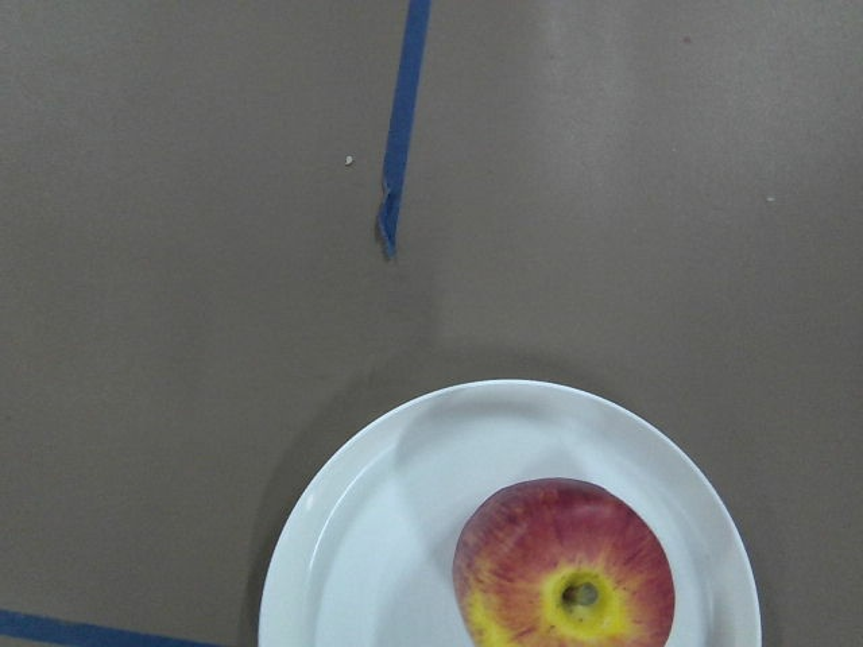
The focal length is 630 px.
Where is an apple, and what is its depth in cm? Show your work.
Pixel: (558, 566)
Opposite edges: (453, 562), (668, 562)
Size in pixels = 668 − 453 = 215 px
Actual size ≈ 6.9 cm
Depth = focal length × actual size ÷ size in pixels = 630 × 6.9 ÷ 215 = 20.2 cm
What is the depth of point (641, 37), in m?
0.278
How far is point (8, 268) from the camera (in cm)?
26.9
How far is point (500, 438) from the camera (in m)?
0.251
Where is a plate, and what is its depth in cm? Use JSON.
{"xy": [358, 576], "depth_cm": 24.6}
